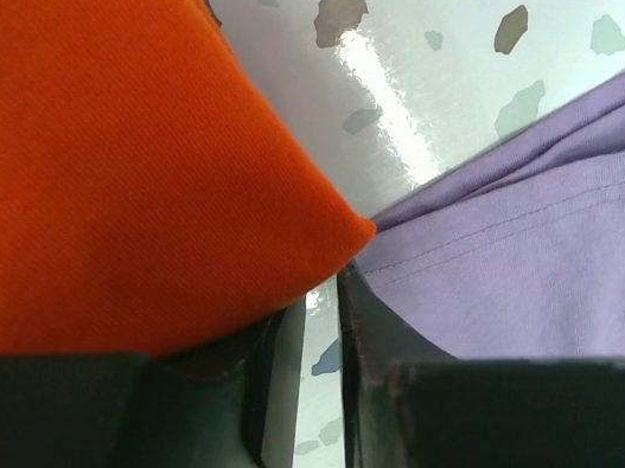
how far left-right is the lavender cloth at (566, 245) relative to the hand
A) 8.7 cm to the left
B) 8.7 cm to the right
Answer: B
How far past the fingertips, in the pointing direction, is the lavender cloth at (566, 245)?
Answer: 1.2 cm
